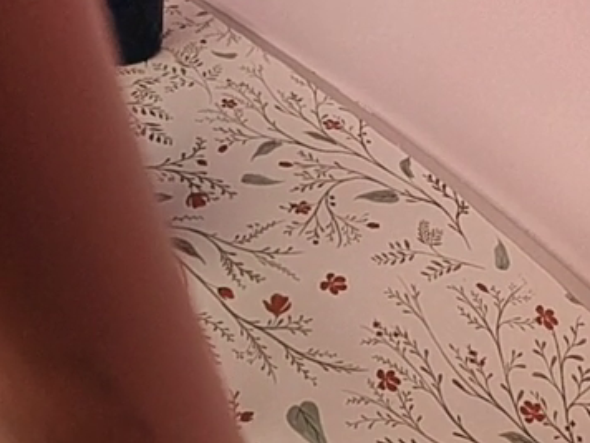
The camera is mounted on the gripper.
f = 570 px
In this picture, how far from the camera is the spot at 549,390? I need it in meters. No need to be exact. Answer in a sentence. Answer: The camera sees the spot at 549,390 at a depth of 0.31 m.
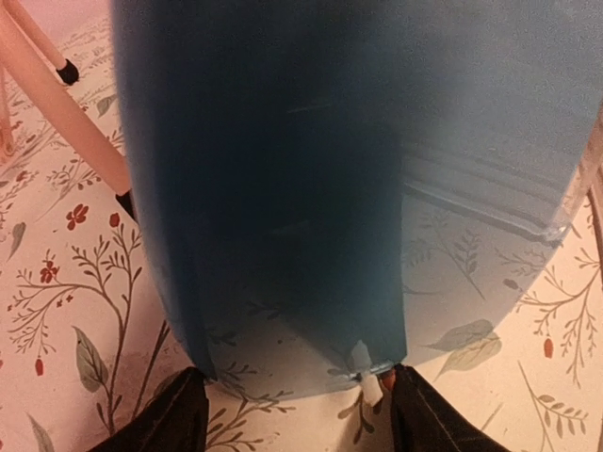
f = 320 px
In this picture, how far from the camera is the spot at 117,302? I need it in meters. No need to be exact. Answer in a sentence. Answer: The camera sees the spot at 117,302 at a depth of 0.12 m.
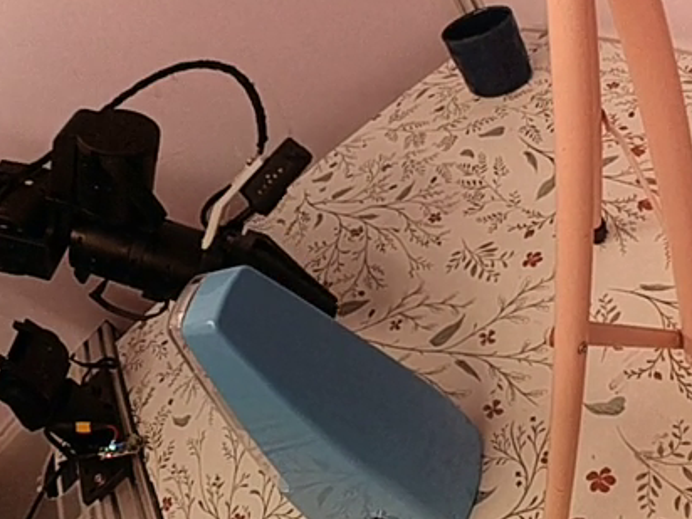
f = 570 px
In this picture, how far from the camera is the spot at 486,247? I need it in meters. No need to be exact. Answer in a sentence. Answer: The camera sees the spot at 486,247 at a depth of 0.48 m.
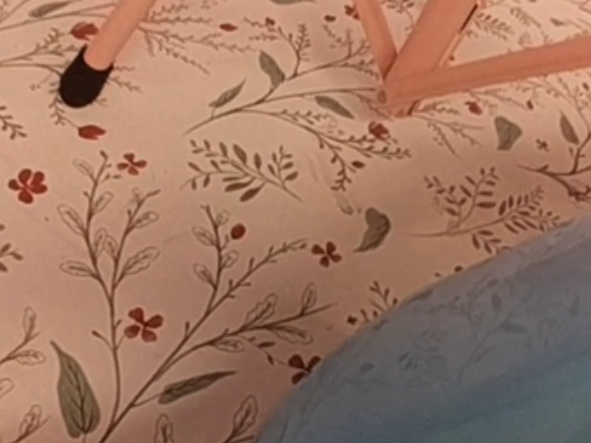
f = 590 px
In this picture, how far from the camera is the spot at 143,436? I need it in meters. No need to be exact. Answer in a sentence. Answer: The camera sees the spot at 143,436 at a depth of 0.19 m.
